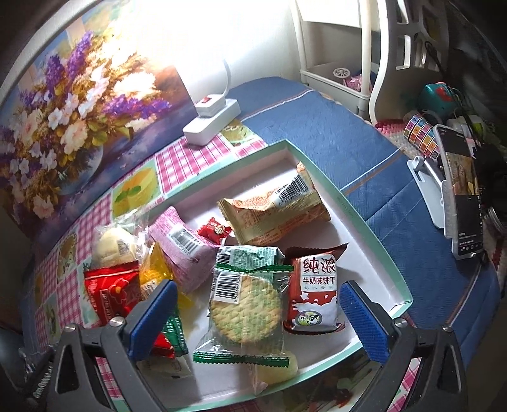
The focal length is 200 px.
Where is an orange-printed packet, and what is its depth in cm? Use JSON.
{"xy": [261, 219], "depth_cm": 17.0}
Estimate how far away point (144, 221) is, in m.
0.206
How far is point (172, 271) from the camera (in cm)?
17.4
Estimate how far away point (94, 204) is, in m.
0.320
